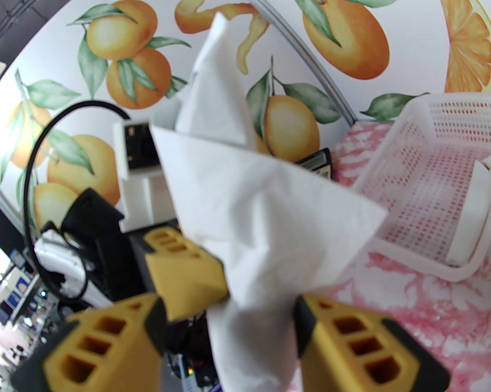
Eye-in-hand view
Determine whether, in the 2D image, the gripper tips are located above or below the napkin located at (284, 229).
The gripper tips appear below the napkin located at (284, 229) in the 2D image.

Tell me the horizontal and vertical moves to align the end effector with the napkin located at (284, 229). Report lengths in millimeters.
The move is 15 mm right and 34 mm up.

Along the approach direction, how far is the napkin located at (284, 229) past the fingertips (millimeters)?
Looks like 8 mm.

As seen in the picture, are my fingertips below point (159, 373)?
No.

